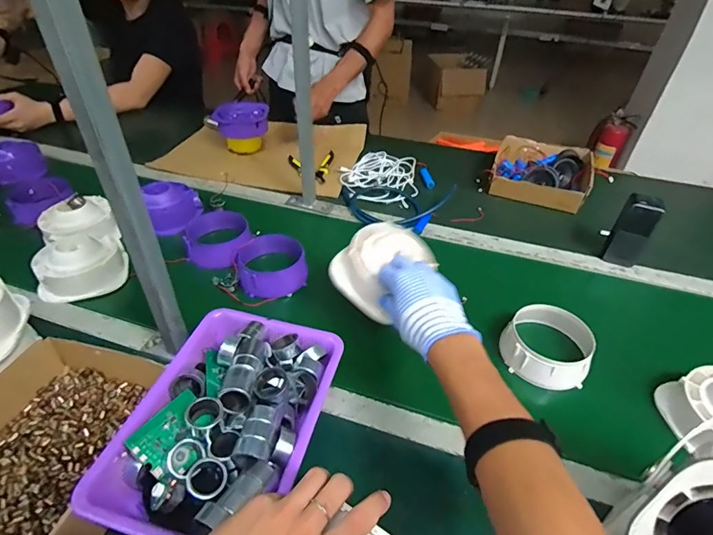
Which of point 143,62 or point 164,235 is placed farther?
point 143,62

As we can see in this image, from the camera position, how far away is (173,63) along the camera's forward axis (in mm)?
1368

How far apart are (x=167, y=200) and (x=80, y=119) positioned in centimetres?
45.3

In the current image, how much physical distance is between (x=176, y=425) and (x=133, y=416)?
47 mm

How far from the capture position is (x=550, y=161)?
1010mm

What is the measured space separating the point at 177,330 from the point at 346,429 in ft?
0.877

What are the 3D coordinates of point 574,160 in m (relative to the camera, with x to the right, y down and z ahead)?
(0.523, -0.255, 0.972)

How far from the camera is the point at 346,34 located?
40.52 inches

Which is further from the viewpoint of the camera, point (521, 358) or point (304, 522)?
point (521, 358)

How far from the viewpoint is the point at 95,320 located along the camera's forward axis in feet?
2.106

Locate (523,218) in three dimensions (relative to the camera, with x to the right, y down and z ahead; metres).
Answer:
(0.366, -0.107, 0.884)

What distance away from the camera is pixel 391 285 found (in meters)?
0.482

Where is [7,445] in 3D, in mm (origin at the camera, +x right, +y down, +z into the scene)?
(-400, 205, 466)

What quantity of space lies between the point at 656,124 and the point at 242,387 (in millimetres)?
2396

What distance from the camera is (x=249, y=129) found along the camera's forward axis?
1019 millimetres

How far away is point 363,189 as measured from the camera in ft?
3.033

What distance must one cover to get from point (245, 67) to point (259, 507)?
117.9 cm

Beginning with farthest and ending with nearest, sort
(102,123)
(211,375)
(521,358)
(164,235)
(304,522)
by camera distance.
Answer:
(164,235)
(521,358)
(211,375)
(102,123)
(304,522)

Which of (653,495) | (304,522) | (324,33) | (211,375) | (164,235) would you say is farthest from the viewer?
(324,33)

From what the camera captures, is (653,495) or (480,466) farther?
(653,495)

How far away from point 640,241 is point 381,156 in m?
0.601

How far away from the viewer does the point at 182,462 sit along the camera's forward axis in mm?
431

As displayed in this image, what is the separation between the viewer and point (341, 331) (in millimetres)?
804
